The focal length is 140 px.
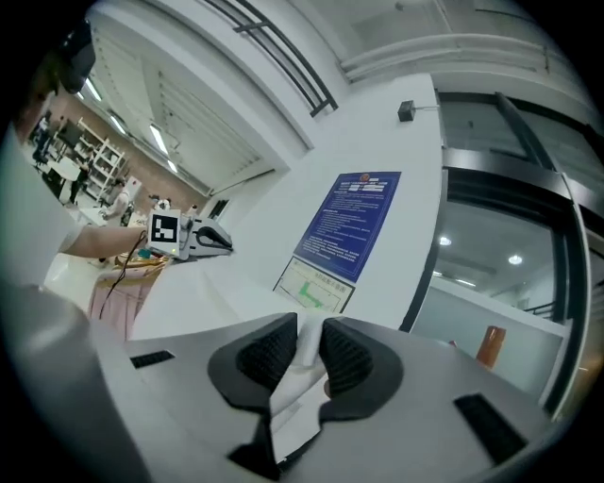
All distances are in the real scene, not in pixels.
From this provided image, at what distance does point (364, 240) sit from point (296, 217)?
38.4cm

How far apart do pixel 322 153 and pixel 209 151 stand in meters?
2.463

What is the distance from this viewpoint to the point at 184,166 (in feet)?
12.972

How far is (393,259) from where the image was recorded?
350 mm

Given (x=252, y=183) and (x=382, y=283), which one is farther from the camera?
(x=252, y=183)

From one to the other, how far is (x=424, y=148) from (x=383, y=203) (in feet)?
1.164

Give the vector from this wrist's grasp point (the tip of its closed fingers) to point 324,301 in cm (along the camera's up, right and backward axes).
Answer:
(-12.5, 6.1, -30.5)

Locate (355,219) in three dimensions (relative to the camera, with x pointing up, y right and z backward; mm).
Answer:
(82, 173, -483)

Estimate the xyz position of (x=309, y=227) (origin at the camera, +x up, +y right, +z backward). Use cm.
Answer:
(6.3, 1.3, -61.1)

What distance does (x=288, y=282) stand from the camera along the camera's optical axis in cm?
53.3

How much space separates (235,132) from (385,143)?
1647mm

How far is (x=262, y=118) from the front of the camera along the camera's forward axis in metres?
0.857

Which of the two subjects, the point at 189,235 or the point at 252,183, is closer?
the point at 189,235

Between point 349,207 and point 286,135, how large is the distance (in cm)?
96.3

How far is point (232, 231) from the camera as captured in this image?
4.216 ft

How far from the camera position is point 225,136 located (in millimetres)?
1480

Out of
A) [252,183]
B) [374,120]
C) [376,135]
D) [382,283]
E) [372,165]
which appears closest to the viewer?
[382,283]

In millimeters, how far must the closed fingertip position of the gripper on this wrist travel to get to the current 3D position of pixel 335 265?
355

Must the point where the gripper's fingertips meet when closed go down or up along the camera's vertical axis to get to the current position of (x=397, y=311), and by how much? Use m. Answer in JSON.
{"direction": "down", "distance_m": 0.114}

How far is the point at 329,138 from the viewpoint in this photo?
1022 mm

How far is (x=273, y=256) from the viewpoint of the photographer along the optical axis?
0.674m

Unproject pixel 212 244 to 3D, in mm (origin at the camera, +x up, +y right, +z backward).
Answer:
(-6, -226, -310)

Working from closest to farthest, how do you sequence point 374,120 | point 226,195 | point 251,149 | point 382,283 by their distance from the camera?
point 382,283 < point 374,120 < point 251,149 < point 226,195

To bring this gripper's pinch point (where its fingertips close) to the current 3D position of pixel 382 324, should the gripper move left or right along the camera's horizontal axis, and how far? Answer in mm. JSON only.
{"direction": "right", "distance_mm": 193}

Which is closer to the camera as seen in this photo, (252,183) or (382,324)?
(382,324)

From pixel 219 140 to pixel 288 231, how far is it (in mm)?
2060

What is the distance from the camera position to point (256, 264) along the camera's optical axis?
2.405 ft
